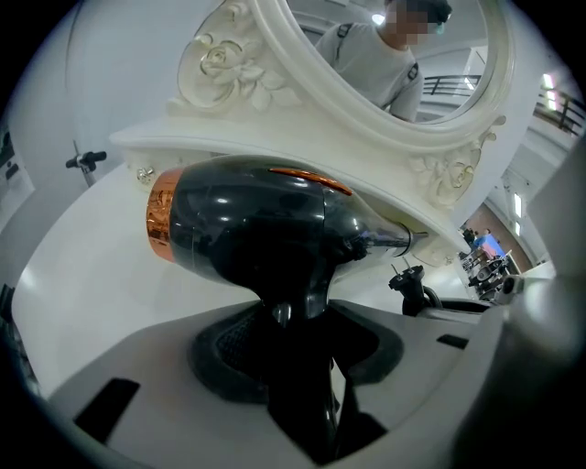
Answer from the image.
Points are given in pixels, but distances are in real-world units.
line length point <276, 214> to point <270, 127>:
19.7 cm
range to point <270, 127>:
18.8 cm
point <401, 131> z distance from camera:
16.0 cm
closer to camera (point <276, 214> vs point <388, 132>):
point <276, 214>
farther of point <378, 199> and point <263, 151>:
point <378, 199>
